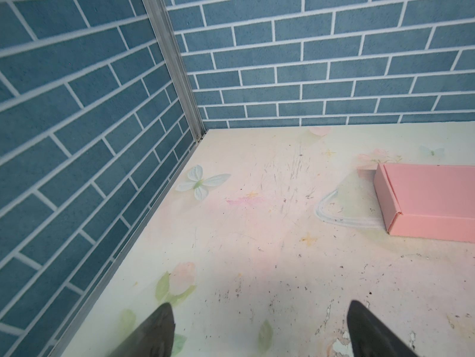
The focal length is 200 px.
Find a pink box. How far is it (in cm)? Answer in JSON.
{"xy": [461, 203], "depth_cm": 26.4}
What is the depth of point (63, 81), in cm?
29.3
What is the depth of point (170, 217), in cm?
37.7
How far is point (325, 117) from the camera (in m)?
0.552
